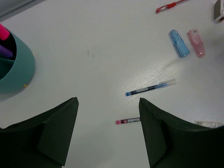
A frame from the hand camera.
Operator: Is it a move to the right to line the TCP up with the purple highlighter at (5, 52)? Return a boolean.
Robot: False
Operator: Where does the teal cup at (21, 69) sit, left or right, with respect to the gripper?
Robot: Left
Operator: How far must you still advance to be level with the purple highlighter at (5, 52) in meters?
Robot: 0.136 metres
